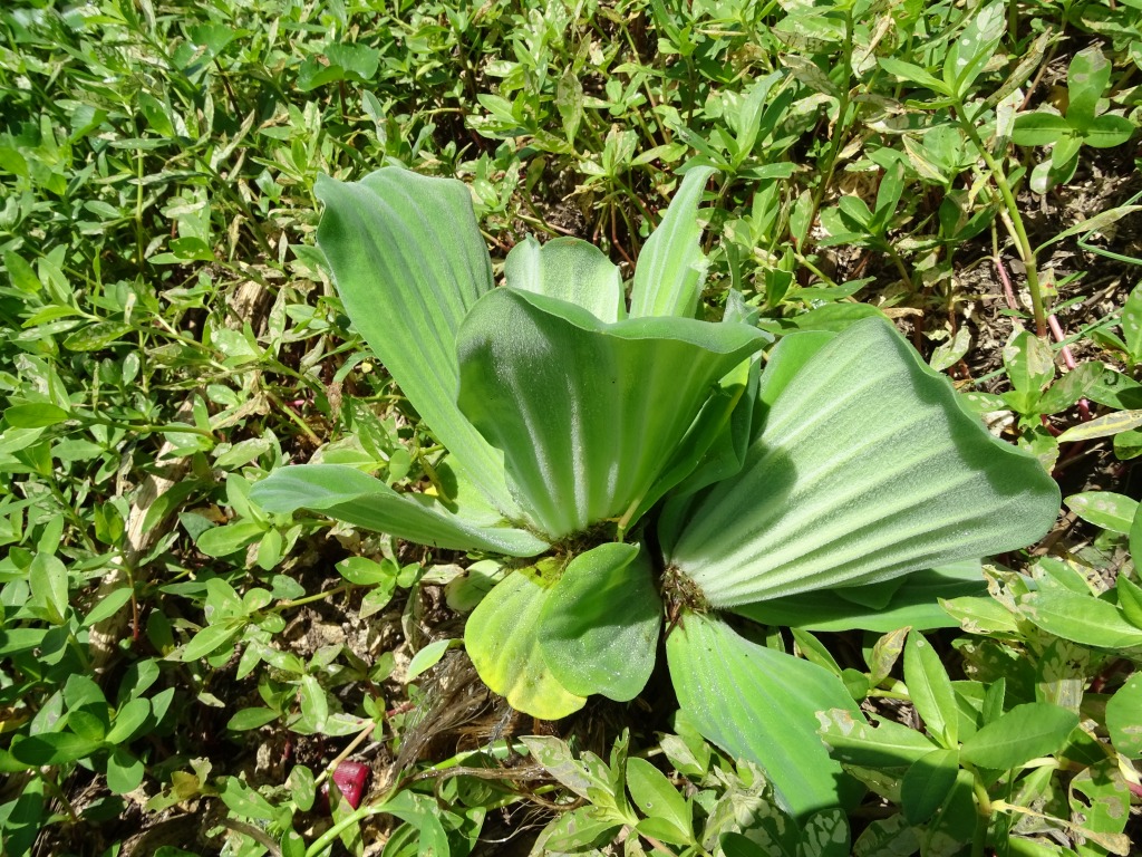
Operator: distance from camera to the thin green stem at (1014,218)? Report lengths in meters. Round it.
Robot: 0.34m
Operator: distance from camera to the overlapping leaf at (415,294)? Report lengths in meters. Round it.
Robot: 0.32m
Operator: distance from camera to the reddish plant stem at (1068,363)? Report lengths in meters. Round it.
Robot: 0.34m
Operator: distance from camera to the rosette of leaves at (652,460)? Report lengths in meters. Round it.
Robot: 0.30m
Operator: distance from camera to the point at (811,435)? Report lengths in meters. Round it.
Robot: 0.29m
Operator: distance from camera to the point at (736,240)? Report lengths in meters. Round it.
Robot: 0.37m
